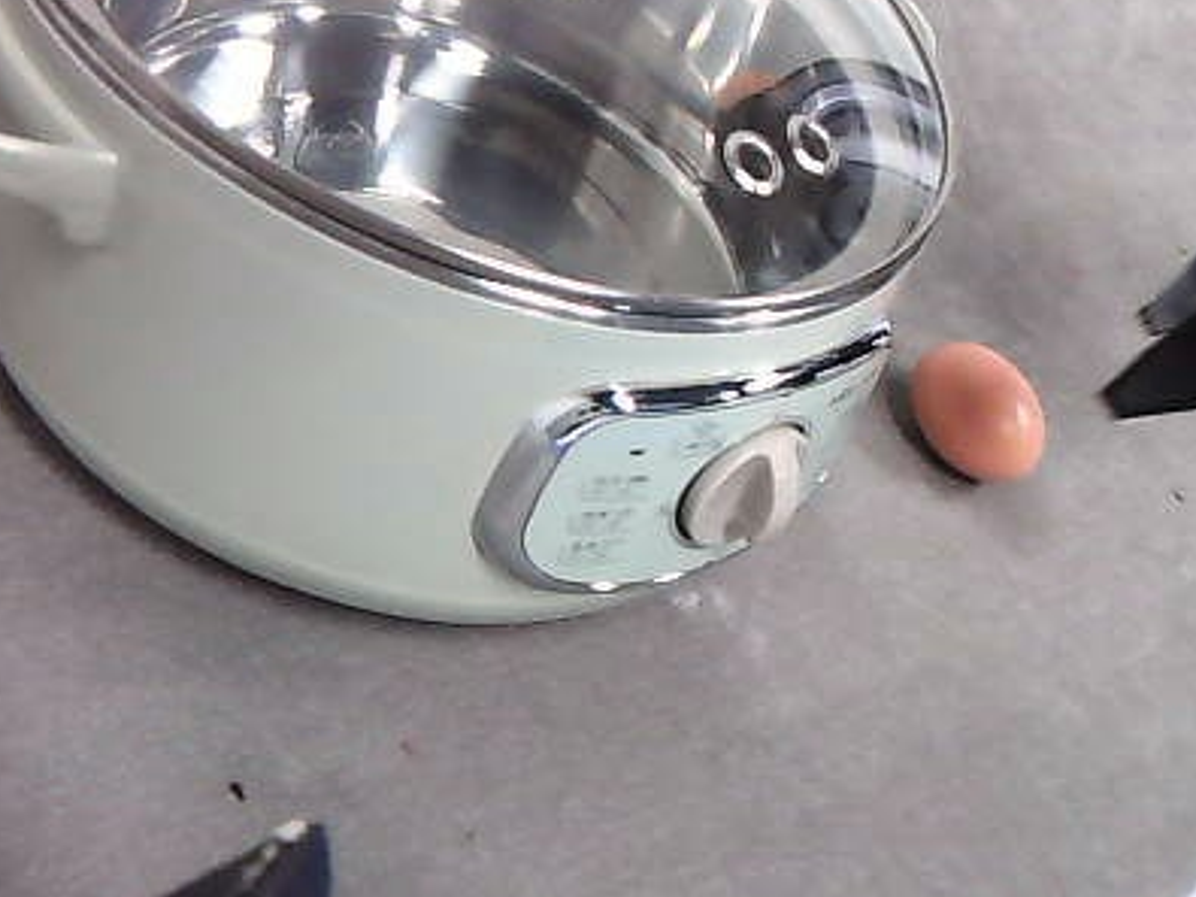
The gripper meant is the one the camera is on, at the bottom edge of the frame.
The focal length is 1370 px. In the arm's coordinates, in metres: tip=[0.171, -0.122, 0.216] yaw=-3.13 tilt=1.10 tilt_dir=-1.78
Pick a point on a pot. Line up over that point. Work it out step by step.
Pot: at (386, 437)
Where the gripper would land: below the image
Error right in the image ~ -0.047 m
Error up in the image ~ 0.152 m
Image right, in the arm's axes = (cos(yaw), sin(yaw)) = (cos(-3.13), sin(-3.13)) = (-1.000, -0.012)
Image up, in the arm's axes = (-sin(yaw), cos(yaw)) = (0.012, -1.000)
Move = error right * image right + error up * image up = -0.047 * (-1.000, -0.012) + 0.152 * (0.012, -1.000) = (0.049, -0.151) m
Target = tip + move = (0.171, -0.122) + (0.049, -0.151) = (0.220, -0.273) m
Distance to move = sqrt(0.049**2 + (-0.151)**2) = 0.159 m
Lined up already (within 0.02 m)? 0.159 >= 0.02, so no
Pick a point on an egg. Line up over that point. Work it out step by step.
Egg: at (979, 410)
Where the gripper would land: below the image
Error right in the image ~ 0.152 m
Error up in the image ~ 0.310 m
Image right, in the arm's axes = (cos(yaw), sin(yaw)) = (cos(-3.13), sin(-3.13)) = (-1.000, -0.012)
Image up, in the arm's axes = (-sin(yaw), cos(yaw)) = (0.012, -1.000)
Move = error right * image right + error up * image up = 0.152 * (-1.000, -0.012) + 0.310 * (0.012, -1.000) = (-0.148, -0.312) m
Target = tip + move = (0.171, -0.122) + (-0.148, -0.312) = (0.023, -0.434) m
Distance to move = sqrt((-0.148)**2 + (-0.312)**2) = 0.345 m
Lined up already (within 0.02 m)? 0.345 >= 0.02, so no
